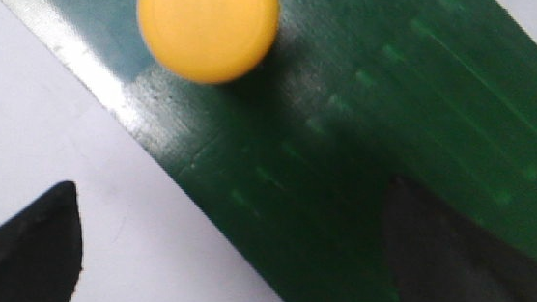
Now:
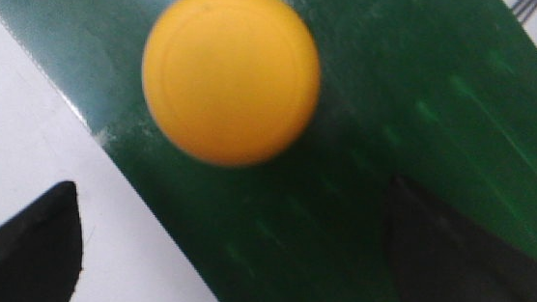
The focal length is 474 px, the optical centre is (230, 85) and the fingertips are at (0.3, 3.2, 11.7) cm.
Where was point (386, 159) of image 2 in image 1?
[364, 99]
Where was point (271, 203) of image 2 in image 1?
[269, 151]
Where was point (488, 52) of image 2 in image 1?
out of view
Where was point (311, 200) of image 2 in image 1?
[303, 144]
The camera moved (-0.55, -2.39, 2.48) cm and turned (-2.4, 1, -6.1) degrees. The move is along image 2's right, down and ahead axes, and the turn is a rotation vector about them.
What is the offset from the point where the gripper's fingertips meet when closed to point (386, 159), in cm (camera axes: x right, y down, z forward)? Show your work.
In image 1: (364, 99)
Lens distortion: small
Without the rotation = (364, 99) rotated by (2.4, -1, 6.1) degrees = (354, 93)
Parallax in y = 93 − 159 = -66 px
Pixels from centre = 93 − 85 = 8 px
Depth = (focal length × move down − pixels from centre × move ahead) ÷ parallax = (474 × (-2.39) − 8 × 2.48) ÷ (-66) = (-1132.86 − 19.84) ÷ (-66) = -1152.7 ÷ (-66) = 17.5 cm
Right of the camera = (x − centre x) × depth ÷ focal length = (386 − 230) × 17.5 ÷ 474 = 5.8 cm
Down from the camera = (y − centre y) × depth ÷ focal length = (159 − 85) × 17.5 ÷ 474 = 2.7 cm
From the fingertips = (right, down, depth) − fingertips = (5.8, 2.7, 17.5) − (0.3, 3.2, 11.7) = (5.5, -0.5, 5.8) cm
Is that point where the fingertips would close? no
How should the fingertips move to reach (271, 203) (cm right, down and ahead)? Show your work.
In image 1: (269, 151)
Lens distortion: small
Without the rotation = (269, 151) rotated by (2.4, -1, 6.1) degrees = (254, 134)
Parallax in y = 134 − 203 = -69 px
Pixels from centre = 134 − 85 = 49 px
Depth = (focal length × move down − pixels from centre × move ahead) ÷ parallax = (474 × (-2.39) − 49 × 2.48) ÷ (-69) = (-1132.86 − 121.52) ÷ (-69) = -1254.38 ÷ (-69) = 18.2 cm
Right of the camera = (x − centre x) × depth ÷ focal length = (271 − 230) × 18.2 ÷ 474 = 1.6 cm
Down from the camera = (y − centre y) × depth ÷ focal length = (203 − 85) × 18.2 ÷ 474 = 4.5 cm
From the fingertips = (right, down, depth) − fingertips = (1.6, 4.5, 18.2) − (0.3, 3.2, 11.7) = (1.3, 1.3, 6.5) cm
Is that point where the fingertips would close? no
